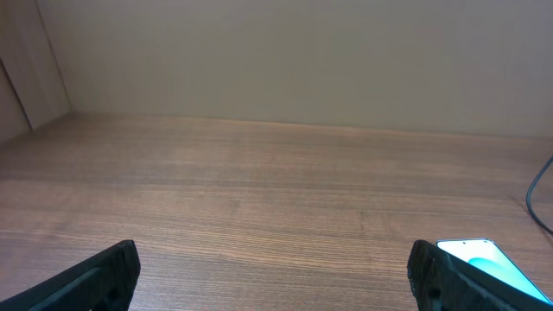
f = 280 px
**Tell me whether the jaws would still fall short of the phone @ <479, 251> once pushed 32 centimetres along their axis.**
no

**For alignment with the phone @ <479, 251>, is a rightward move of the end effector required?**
yes

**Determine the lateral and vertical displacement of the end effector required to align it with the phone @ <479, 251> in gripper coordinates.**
22.8 centimetres to the right; 16.1 centimetres down

